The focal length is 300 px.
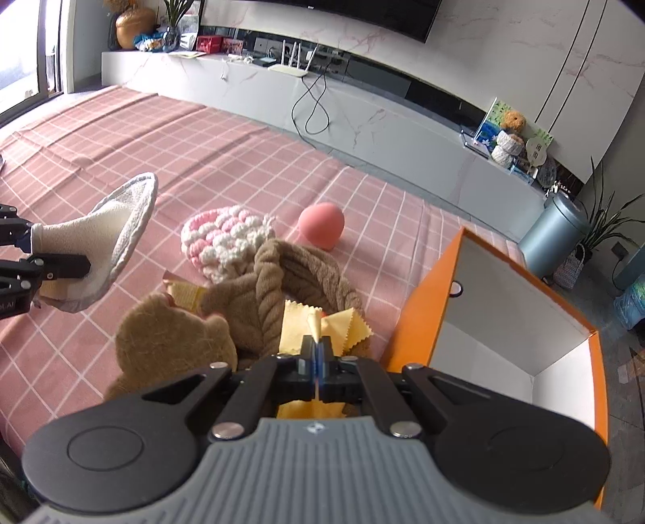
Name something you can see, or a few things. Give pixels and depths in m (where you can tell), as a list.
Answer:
- thin yellow cloth [343,327]
- brown knitted scarf [298,274]: 0.285 m
- pink ball [321,230]: 0.334 m
- brown plush toy [169,338]: 0.154 m
- grey bin [552,238]: 1.070 m

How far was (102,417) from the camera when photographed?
5.3 centimetres

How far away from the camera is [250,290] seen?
240 millimetres

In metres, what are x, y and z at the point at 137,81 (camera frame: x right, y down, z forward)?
(-1.303, -1.365, 1.568)

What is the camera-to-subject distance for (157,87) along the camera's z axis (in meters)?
1.559

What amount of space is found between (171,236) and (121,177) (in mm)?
163

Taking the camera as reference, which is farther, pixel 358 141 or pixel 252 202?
pixel 358 141

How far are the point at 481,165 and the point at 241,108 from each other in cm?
130.7

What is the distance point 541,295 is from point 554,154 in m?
1.566

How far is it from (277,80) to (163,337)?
5.097 feet

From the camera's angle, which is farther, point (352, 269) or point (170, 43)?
point (170, 43)

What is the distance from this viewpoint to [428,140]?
4.136 feet

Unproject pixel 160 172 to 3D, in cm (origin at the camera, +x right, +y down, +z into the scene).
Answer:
(-23.1, -14.4, 38.3)

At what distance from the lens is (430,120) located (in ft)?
4.409

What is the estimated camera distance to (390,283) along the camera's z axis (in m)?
0.345

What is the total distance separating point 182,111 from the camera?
0.537m

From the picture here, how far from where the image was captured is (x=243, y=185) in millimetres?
403

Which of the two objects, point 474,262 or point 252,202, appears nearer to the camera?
point 474,262
